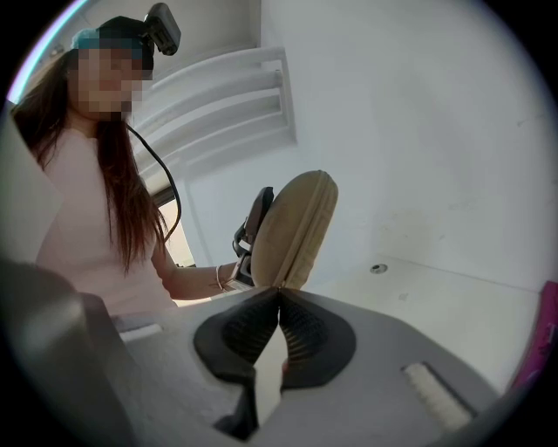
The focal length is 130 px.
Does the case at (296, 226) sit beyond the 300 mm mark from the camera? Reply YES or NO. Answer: NO
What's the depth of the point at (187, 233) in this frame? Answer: around 966 mm
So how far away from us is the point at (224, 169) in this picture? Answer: around 970 mm
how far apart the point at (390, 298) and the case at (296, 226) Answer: around 402 mm
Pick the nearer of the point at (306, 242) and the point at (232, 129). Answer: the point at (306, 242)
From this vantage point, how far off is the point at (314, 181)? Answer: around 135 mm
